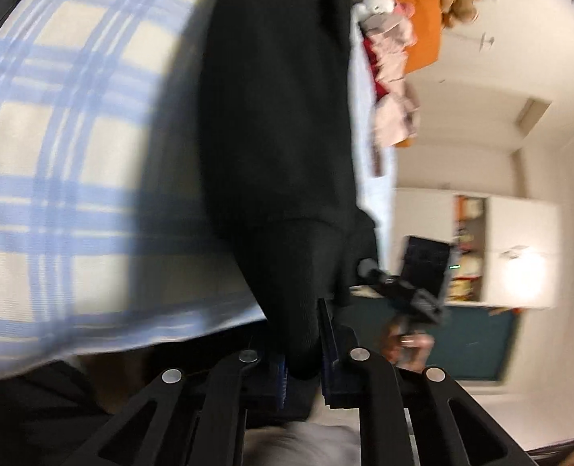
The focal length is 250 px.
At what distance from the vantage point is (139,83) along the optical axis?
0.282ft

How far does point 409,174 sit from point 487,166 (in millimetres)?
929

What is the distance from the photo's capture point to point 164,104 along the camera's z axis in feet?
0.332

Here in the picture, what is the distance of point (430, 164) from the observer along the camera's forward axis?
7.206ft

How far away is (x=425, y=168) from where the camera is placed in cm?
222.1

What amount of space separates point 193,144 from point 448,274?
0.284 meters

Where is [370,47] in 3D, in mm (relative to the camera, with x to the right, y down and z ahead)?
(275, -640, 628)

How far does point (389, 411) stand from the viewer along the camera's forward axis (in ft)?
0.138

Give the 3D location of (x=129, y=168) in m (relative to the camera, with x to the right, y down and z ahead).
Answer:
(-0.070, -0.029, 0.091)

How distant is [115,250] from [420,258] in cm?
31.5

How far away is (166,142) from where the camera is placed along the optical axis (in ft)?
0.350

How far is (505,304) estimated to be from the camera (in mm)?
1377

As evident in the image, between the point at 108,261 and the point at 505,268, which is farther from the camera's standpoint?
the point at 505,268

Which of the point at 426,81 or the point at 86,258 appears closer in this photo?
the point at 86,258

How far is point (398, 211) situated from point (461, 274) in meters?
0.797

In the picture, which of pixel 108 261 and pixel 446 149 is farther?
pixel 446 149

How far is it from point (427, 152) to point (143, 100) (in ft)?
9.090

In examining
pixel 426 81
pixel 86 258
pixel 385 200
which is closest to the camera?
pixel 86 258

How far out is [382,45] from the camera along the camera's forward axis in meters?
0.658

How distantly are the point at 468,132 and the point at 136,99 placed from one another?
2778 millimetres

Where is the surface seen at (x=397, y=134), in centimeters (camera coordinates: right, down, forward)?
(34.5, -31.5, 67.9)

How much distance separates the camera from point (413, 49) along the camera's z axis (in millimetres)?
825

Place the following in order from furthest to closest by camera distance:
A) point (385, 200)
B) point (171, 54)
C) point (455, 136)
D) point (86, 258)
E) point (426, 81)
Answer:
point (455, 136) → point (426, 81) → point (385, 200) → point (171, 54) → point (86, 258)
